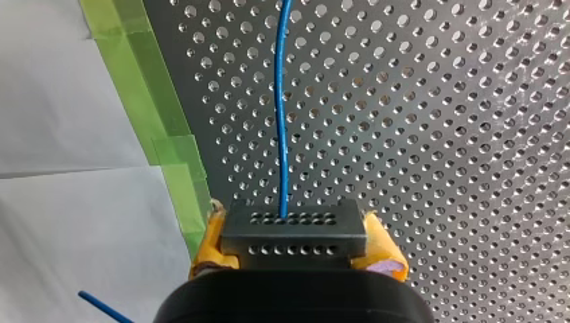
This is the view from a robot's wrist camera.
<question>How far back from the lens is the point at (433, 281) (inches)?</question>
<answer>17.3 in.</answer>
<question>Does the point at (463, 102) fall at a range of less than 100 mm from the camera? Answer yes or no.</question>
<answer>No.</answer>
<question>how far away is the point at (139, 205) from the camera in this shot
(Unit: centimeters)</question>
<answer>41.5 cm.</answer>
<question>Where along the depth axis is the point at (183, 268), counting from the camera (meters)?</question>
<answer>0.452 m.</answer>
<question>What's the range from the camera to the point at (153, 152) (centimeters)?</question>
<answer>38.1 cm.</answer>
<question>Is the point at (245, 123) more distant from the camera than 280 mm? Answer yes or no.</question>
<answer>Yes.</answer>
